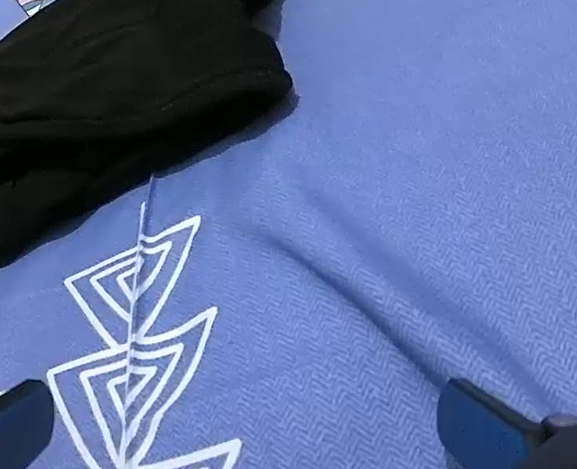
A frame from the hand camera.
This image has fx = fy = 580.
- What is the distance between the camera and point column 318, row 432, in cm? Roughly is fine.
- About 17 cm
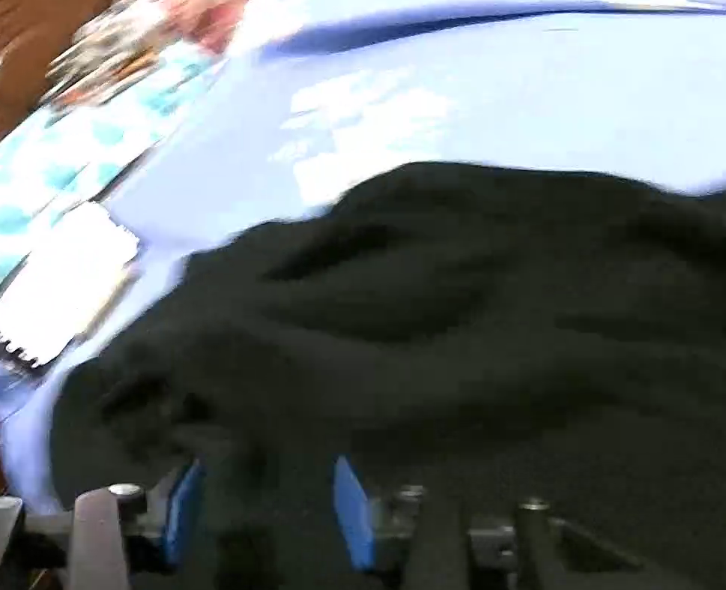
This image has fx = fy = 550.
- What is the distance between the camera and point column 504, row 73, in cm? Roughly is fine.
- About 39 cm
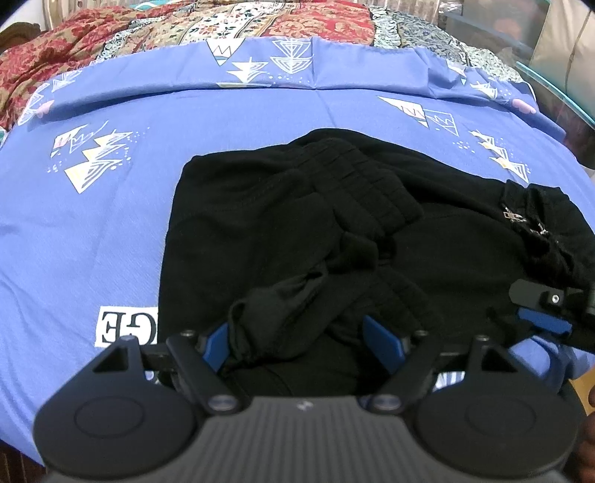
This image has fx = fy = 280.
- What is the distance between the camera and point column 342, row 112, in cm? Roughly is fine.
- About 36 cm
